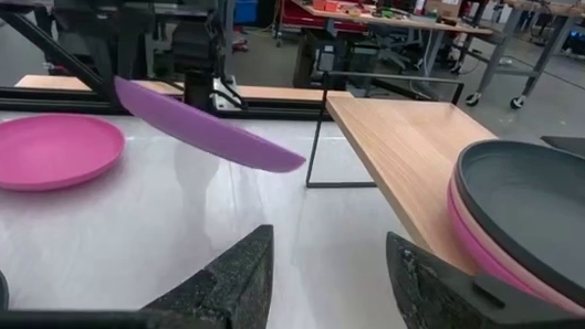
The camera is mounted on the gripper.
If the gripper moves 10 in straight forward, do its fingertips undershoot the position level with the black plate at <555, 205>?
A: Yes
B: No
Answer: B
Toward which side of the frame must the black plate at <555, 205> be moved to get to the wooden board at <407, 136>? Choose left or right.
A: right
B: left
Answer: B
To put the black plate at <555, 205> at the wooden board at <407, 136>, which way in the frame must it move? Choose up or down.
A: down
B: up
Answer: B
